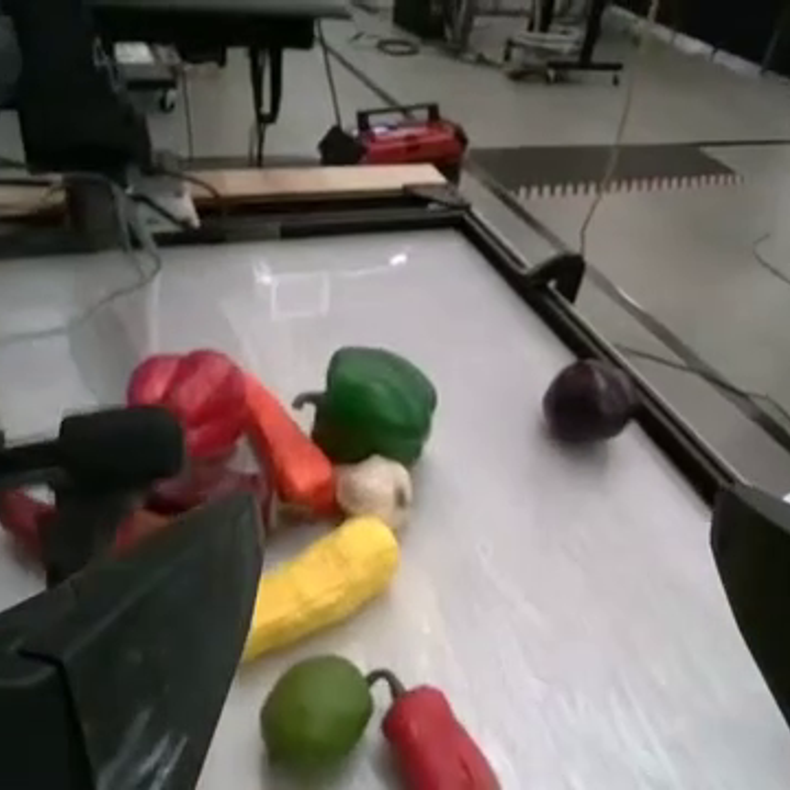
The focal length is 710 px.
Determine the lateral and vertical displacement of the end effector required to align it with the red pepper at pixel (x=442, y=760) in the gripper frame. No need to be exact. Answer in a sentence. Shift it 0 cm left and 20 cm down.
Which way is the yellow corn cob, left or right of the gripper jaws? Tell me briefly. Left, I think.
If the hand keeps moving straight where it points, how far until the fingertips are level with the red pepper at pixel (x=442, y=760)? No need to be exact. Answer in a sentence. That'd be 14 cm.
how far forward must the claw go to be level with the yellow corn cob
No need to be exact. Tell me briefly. Approx. 23 cm.
